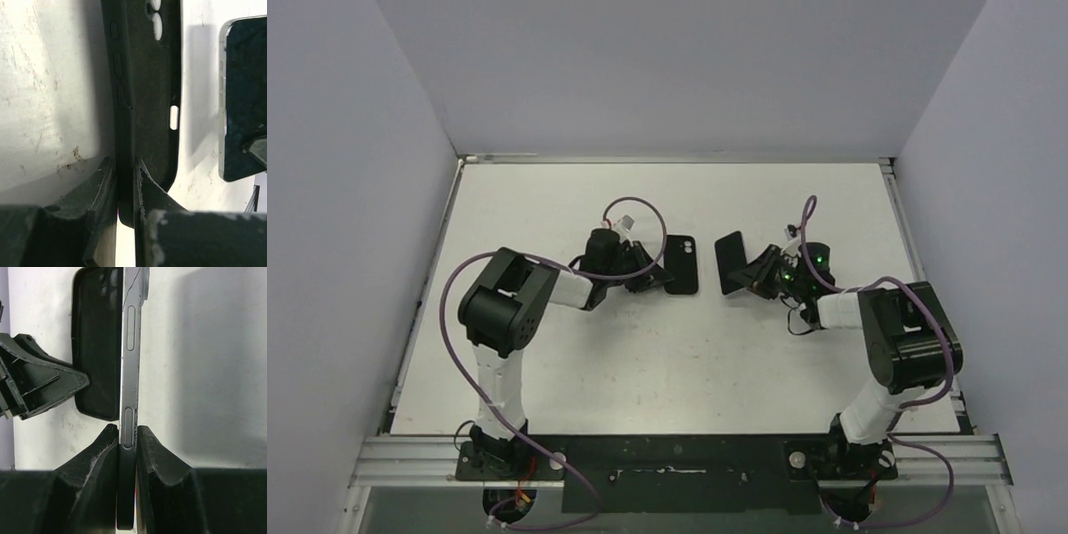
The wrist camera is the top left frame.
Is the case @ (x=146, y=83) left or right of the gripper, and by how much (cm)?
1.3 centimetres to the right
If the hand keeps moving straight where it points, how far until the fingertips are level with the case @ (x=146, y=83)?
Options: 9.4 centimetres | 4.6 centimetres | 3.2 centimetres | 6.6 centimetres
4.6 centimetres
